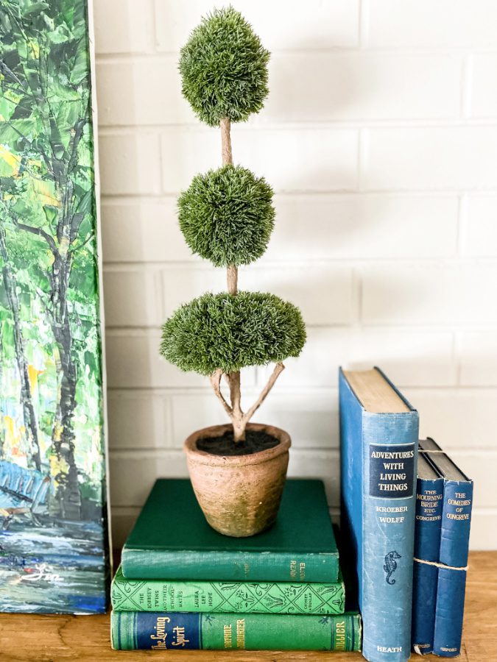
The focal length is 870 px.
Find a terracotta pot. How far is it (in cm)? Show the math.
Location: (238, 482)
Opposite edges: (221, 426), (254, 535)
Size in the image = sqrt((254 - 221)^2 + (535 - 426)^2) = 114 px
Actual size ≈ 9.7 cm
Depth = focal length * actual size / size in the image = 870 * 9.7 / 114 = 74.0 cm
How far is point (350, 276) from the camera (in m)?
0.849
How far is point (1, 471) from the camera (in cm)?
80.2
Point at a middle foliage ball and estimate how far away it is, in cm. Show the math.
Location: (227, 215)
Opposite edges: (222, 167), (233, 264)
Size in the image = sqrt((233 - 222)^2 + (264 - 167)^2) = 98 px
Actual size ≈ 8.0 cm
Depth = focal length * actual size / size in the image = 870 * 8.0 / 98 = 71.0 cm
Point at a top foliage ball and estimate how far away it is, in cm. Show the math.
Location: (224, 68)
Opposite edges: (218, 124), (222, 9)
Size in the image = sqrt((222 - 218)^2 + (124 - 9)^2) = 115 px
Actual size ≈ 9.3 cm
Depth = focal length * actual size / size in the image = 870 * 9.3 / 115 = 70.4 cm
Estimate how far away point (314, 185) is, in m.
0.836
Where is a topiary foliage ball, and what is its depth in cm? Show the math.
Location: (233, 332)
Opposite edges: (162, 340), (303, 325)
Size in the image = sqrt((303 - 162)^2 + (340 - 325)^2) = 142 px
Actual size ≈ 11.6 cm
Depth = focal length * actual size / size in the image = 870 * 11.6 / 142 = 71.1 cm
